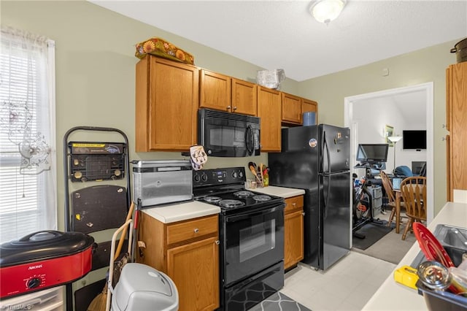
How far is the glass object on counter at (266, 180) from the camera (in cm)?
303.0
